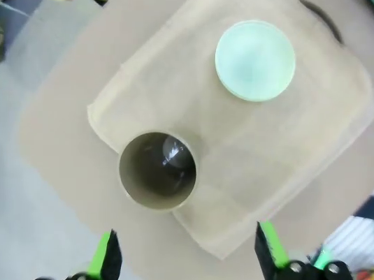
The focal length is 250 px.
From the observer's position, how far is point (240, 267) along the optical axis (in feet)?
1.394

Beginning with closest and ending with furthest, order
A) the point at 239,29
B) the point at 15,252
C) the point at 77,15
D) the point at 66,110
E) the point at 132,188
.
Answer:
the point at 132,188 < the point at 239,29 < the point at 66,110 < the point at 77,15 < the point at 15,252

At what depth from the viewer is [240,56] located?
1.123ft

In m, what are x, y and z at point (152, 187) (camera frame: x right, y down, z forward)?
(-0.045, 0.062, 0.324)

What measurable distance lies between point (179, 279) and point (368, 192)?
39.9cm

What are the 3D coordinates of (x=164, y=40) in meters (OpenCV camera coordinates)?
(-0.037, -0.167, 0.404)

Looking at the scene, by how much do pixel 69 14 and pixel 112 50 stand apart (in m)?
1.237

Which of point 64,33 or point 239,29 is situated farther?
point 64,33

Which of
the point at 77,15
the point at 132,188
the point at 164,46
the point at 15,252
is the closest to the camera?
the point at 132,188

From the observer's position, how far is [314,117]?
377 mm

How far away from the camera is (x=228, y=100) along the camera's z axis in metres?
0.396

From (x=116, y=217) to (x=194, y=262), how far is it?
0.168 m

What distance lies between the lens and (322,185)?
15.59 inches

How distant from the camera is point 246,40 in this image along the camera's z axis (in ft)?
1.112

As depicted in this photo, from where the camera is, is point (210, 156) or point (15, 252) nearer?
point (210, 156)

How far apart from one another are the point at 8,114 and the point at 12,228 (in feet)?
2.692

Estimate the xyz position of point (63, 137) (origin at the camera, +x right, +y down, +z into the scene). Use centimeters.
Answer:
(-23.2, -0.7, 44.0)

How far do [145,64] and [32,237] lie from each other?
1650mm

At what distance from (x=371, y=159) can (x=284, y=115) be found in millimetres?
198

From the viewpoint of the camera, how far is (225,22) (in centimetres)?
37.9

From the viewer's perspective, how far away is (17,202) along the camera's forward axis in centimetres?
142.8

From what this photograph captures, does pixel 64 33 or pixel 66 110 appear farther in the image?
pixel 64 33

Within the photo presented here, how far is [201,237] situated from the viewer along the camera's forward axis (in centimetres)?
40.6
